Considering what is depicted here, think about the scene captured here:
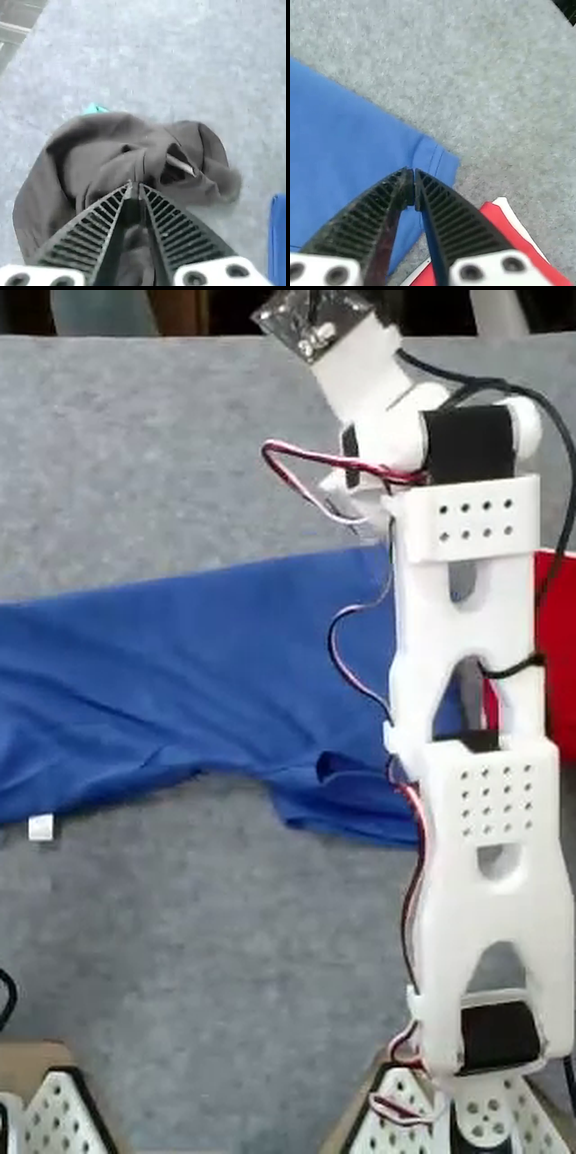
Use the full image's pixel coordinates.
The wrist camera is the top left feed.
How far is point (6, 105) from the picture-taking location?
392 millimetres

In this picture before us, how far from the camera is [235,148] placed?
30.7cm

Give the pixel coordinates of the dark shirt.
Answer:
(115, 161)

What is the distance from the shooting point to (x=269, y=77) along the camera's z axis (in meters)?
0.32

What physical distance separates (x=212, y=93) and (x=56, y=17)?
265 millimetres

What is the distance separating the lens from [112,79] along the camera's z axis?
36.7 cm

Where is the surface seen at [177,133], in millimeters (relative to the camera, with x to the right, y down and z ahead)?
(39, -11, 306)

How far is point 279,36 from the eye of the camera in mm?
329

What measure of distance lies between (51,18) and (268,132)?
35.2cm

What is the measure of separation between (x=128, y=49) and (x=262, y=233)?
281mm

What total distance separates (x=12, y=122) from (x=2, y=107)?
3.1cm

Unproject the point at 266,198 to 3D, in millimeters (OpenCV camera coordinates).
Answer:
(132, 59, 288)

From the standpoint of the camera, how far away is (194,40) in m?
0.35

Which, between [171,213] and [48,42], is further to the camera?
[48,42]

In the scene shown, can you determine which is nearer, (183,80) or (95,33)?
(183,80)

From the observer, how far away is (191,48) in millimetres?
351

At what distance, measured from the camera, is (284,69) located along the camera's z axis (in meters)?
0.32

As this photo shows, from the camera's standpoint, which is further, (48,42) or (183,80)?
(48,42)
